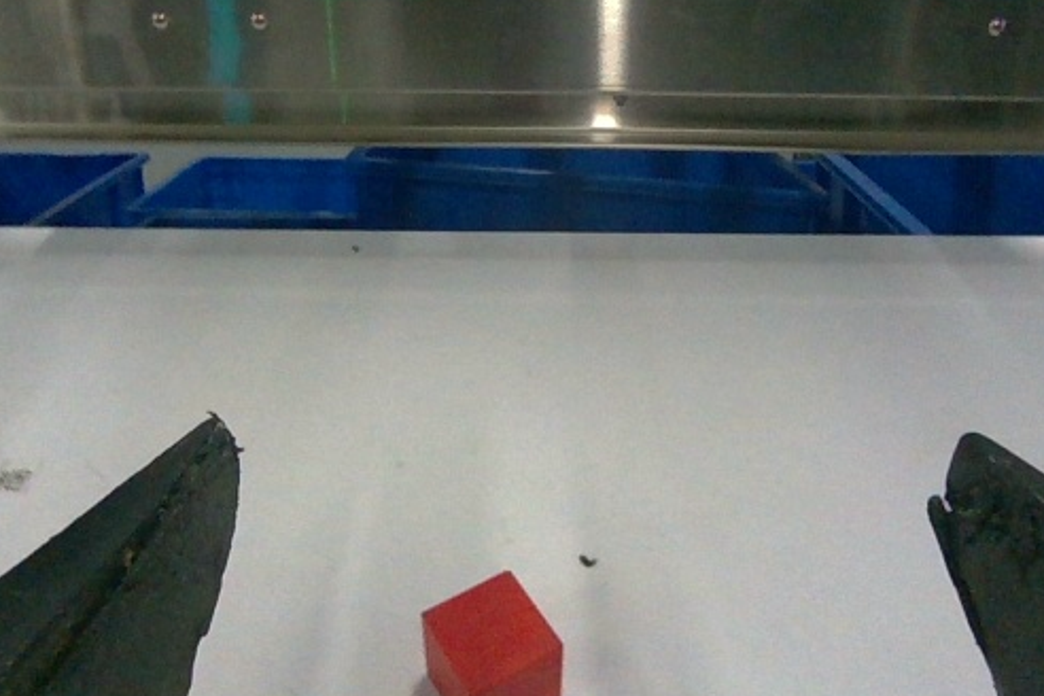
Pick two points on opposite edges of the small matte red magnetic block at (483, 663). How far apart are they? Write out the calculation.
True span ≈ 4.6 cm
Endpoints: (437, 691), (551, 624)
Apparent span = √((551 - 437)² + (691 - 624)²) = 132 px
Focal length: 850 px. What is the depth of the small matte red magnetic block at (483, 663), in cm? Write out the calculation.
Distance = focal length × true span / apparent span = 850 × 4.6 / 132 = 29.6 cm
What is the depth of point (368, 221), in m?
0.870
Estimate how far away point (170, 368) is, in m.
0.452
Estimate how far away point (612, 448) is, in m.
0.402
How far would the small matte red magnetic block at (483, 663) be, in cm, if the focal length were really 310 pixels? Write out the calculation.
Distance = focal length × true span / apparent span = 310 × 4.6 / 132 = 10.8 cm
